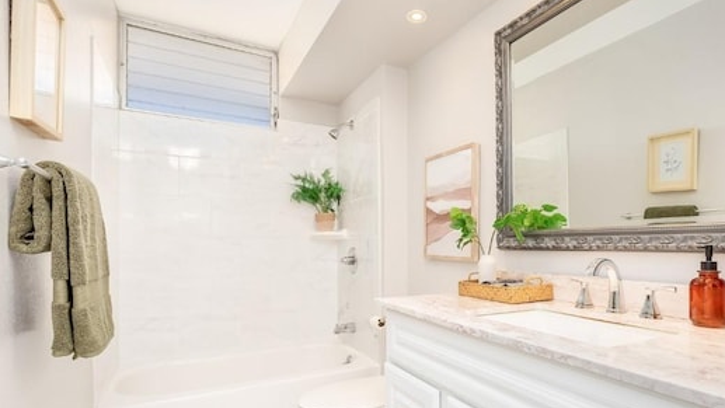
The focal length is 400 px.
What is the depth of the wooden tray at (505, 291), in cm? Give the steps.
Edge pixels: (457, 291), (553, 291)
Physical span ~ 34.8 cm
Apparent span = 553 - 457 = 96 px
Depth = focal length * physical span / apparent span = 400 * 34.8 / 96 = 145.0 cm
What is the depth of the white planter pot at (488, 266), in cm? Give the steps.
Edge pixels: (487, 254), (487, 282)
Physical span ~ 11.3 cm
Apparent span = 282 - 254 = 28 px
Depth = focal length * physical span / apparent span = 400 * 11.3 / 28 = 161.4 cm
